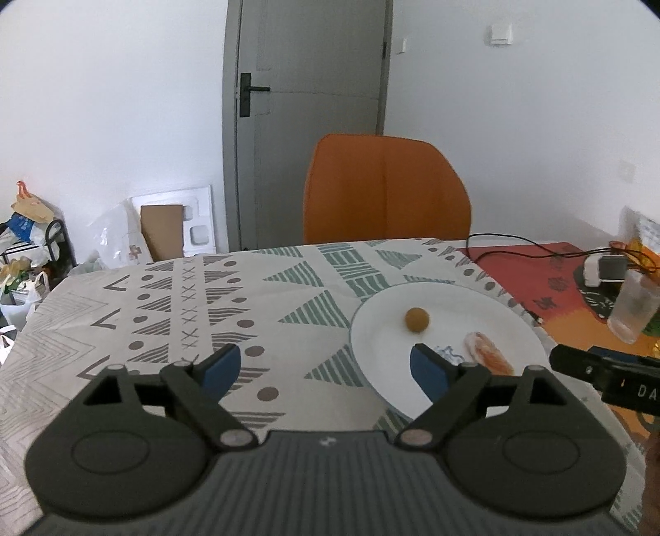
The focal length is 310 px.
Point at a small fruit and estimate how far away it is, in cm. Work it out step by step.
Location: (416, 318)
Edge pixels: (415, 332), (419, 307)
Apparent size = √((419 − 415)² + (332 − 307)²) = 25 px
Real size ≈ 2.7 cm
Depth = focal length × real size ÷ apparent size = 310 × 2.7 ÷ 25 = 33.5 cm
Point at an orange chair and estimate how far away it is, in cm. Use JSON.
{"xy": [386, 193], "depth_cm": 78.2}
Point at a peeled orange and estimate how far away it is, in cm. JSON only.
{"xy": [487, 356], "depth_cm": 27.2}
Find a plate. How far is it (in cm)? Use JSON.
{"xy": [379, 363], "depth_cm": 27.2}
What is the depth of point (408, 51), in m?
1.226
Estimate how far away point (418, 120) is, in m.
1.302
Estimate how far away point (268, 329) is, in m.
0.320
